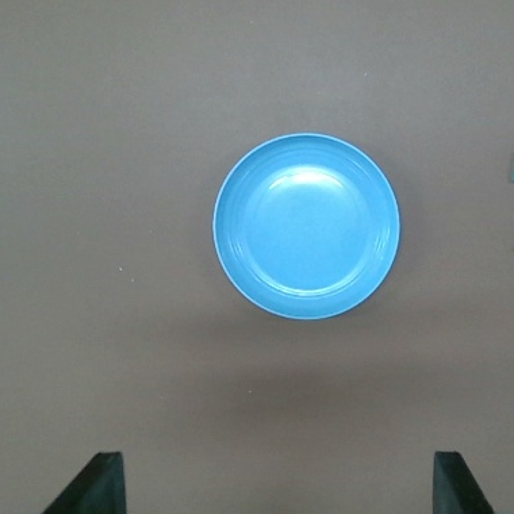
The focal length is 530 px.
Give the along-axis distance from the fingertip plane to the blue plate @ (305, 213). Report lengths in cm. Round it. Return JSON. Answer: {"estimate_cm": 41}
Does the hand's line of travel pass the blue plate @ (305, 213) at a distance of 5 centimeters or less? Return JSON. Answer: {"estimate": false}
